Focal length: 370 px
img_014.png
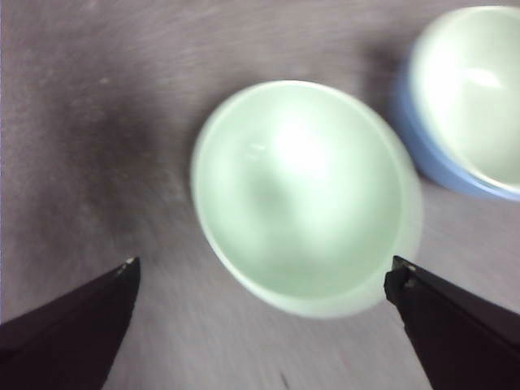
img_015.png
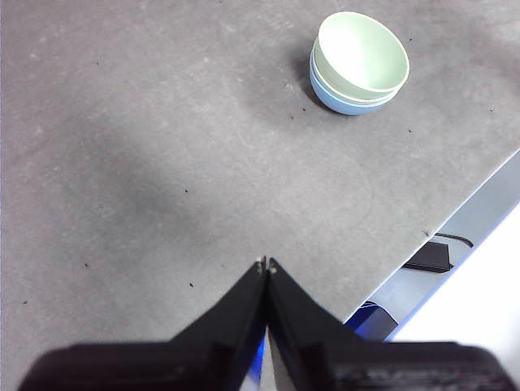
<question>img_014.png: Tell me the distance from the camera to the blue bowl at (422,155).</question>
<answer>27.2 cm</answer>
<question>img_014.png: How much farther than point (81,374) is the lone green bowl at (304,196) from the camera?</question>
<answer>17.1 cm</answer>
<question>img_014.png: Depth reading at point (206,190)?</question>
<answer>21.7 cm</answer>
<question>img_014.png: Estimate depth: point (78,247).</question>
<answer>22.8 cm</answer>
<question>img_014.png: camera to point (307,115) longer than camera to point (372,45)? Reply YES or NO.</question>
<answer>NO</answer>
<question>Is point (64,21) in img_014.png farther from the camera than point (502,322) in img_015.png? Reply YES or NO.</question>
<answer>NO</answer>
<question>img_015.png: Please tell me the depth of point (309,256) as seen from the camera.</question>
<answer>47.6 cm</answer>
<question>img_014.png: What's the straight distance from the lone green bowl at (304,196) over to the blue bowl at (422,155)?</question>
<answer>9.2 cm</answer>
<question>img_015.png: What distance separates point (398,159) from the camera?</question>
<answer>54.8 cm</answer>
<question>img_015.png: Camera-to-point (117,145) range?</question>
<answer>49.9 cm</answer>
